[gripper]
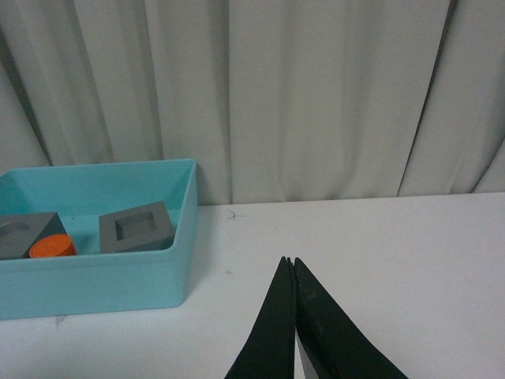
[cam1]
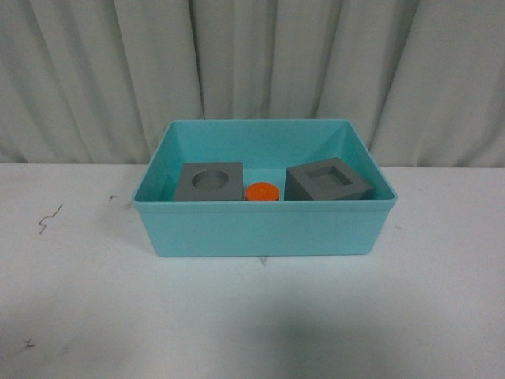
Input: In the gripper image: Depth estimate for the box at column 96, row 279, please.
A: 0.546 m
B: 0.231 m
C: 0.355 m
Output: C
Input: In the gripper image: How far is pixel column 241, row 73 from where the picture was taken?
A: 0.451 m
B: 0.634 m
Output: A
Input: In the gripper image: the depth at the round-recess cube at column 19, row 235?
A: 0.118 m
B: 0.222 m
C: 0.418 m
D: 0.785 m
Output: C
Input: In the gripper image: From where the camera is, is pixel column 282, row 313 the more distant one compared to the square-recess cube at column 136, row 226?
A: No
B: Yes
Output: A
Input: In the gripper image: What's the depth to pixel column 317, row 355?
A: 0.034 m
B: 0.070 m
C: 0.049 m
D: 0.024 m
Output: B
